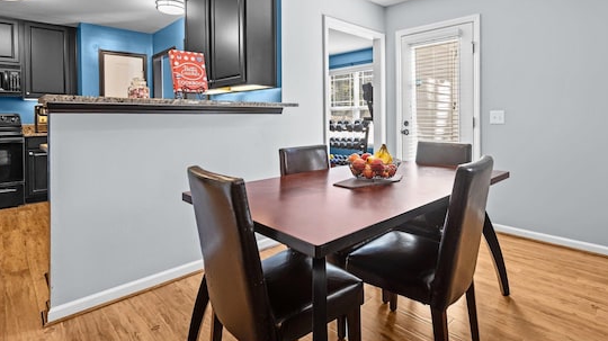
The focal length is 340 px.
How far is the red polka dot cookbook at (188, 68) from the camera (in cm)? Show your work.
Edge pixels: (187, 51), (187, 93)
Real size: about 30.9 cm
Size in the image = 93 - 51 = 42 px
Depth = focal length * real size / size in the image = 340 * 30.9 / 42 = 250.1 cm
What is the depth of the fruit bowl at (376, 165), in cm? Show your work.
Edge pixels: (349, 166), (397, 166)
Real size: about 25.0 cm
Size in the image = 397 - 349 = 48 px
Depth = focal length * real size / size in the image = 340 * 25.0 / 48 = 177.1 cm
